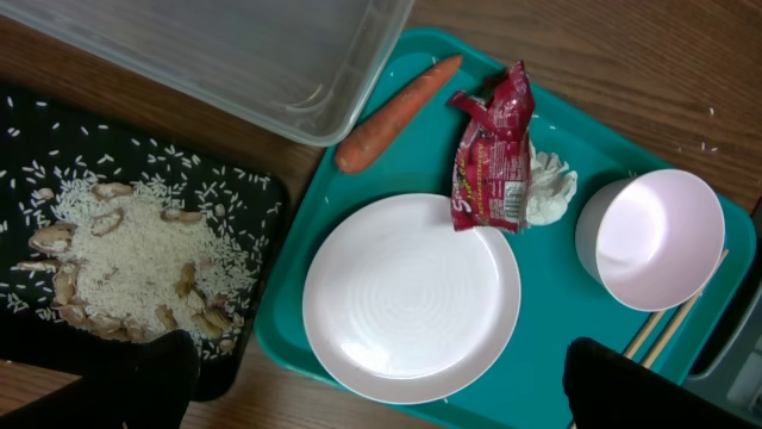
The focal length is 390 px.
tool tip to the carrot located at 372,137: 9in
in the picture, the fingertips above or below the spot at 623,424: above
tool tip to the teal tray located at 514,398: 14in
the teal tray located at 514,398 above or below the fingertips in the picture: below
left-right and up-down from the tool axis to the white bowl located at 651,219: 10in right, 4in down
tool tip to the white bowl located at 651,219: 15in
